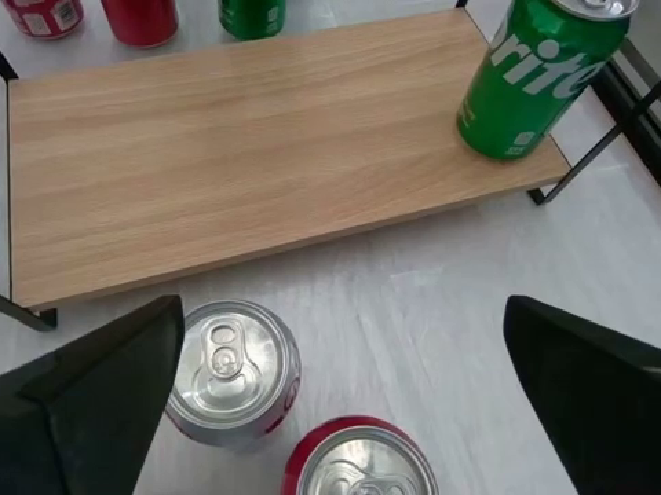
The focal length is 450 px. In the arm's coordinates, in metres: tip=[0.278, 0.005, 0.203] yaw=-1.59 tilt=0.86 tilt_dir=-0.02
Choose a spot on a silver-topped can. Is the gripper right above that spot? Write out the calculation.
Silver-topped can: pixel (357, 455)
Going straight down, the gripper lands at: (315, 425)
Error right in the image ≈ 0.012 m
Error up in the image ≈ -0.025 m
Image right, in the arm's axes = (cos(yaw), sin(yaw)) = (cos(-1.59), sin(-1.59)) = (-0.019, -1.000)
Image up, in the arm's axes = (-sin(yaw), cos(yaw)) = (1.000, -0.019)
Move = error right × image right + error up × image up = 0.012 × (-0.019, -1.000) + (-0.025) × (1.000, -0.019) = (-0.025, -0.012) m
New position = tip + move = (0.278, 0.005) + (-0.025, -0.012) = (0.253, -0.007) m
Distance to move = √((-0.025)² + (-0.012)²) = 0.028 m
Lined up (within 0.02 m)? 0.028 ≥ 0.02, so no
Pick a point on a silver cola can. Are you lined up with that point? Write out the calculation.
Silver cola can: pixel (238, 377)
Going straight down, the gripper lands at: (315, 425)
Error right in the image ≈ -0.036 m
Error up in the image ≈ 0.004 m
Image right, in the arm's axes = (cos(yaw), sin(yaw)) = (cos(-1.59), sin(-1.59)) = (-0.019, -1.000)
Image up, in the arm's axes = (-sin(yaw), cos(yaw)) = (1.000, -0.019)
Move = error right × image right + error up × image up = -0.036 × (-0.019, -1.000) + 0.004 × (1.000, -0.019) = (0.005, 0.036) m
New position = tip + move = (0.278, 0.005) + (0.005, 0.036) = (0.283, 0.041) m
Distance to move = √(0.005² + 0.036²) = 0.036 m
Lined up (within 0.02 m)? 0.036 ≥ 0.02, so no
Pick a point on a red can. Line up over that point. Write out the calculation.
Red can: pixel (42, 21)
Going straight down, the gripper lands at: (315, 425)
Error right in the image ≈ -0.248 m
Error up in the image ≈ 0.336 m
Image right, in the arm's axes = (cos(yaw), sin(yaw)) = (cos(-1.59), sin(-1.59)) = (-0.019, -1.000)
Image up, in the arm's axes = (-sin(yaw), cos(yaw)) = (1.000, -0.019)
Move = error right × image right + error up × image up = -0.248 × (-0.019, -1.000) + 0.336 × (1.000, -0.019) = (0.341, 0.242) m
New position = tip + move = (0.278, 0.005) + (0.341, 0.242) = (0.619, 0.247) m
Distance to move = √(0.341² + 0.242²) = 0.418 m
Lined up before the move (within 0.02 m)? 0.418 ≥ 0.02, so no
